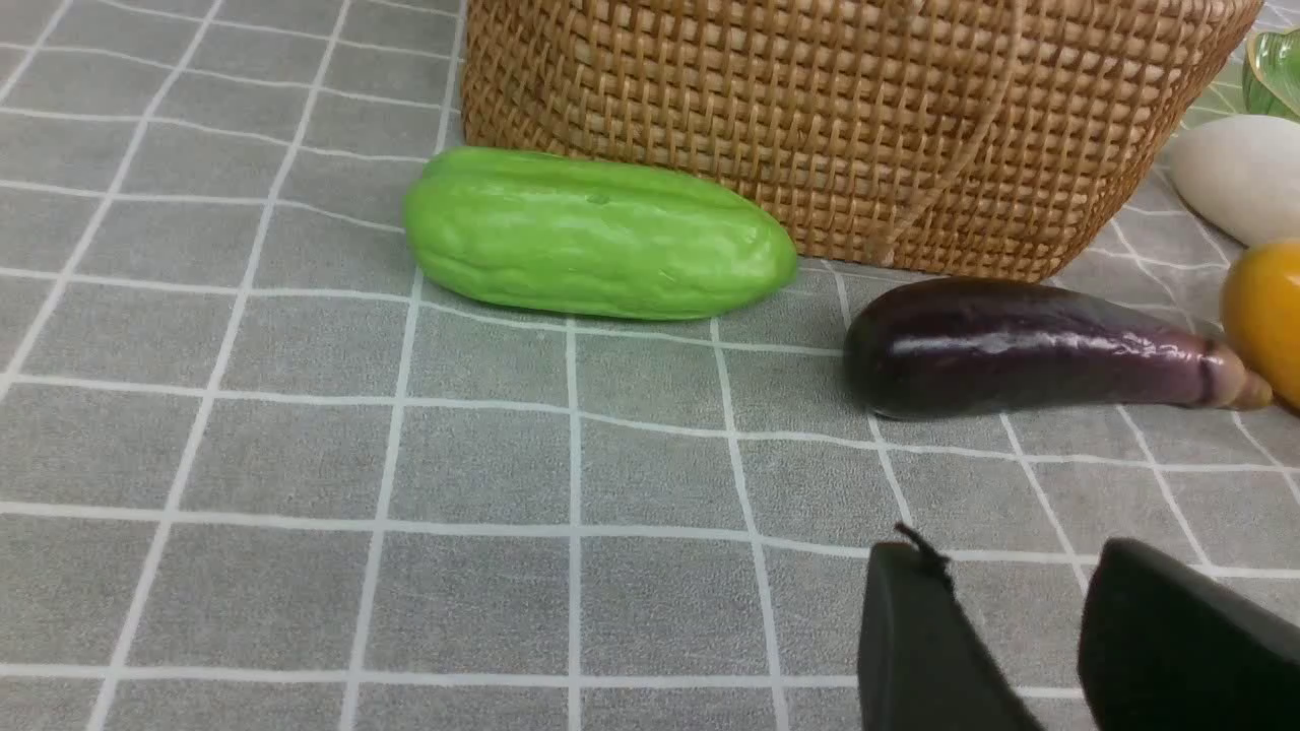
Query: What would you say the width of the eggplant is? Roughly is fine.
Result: 4 cm
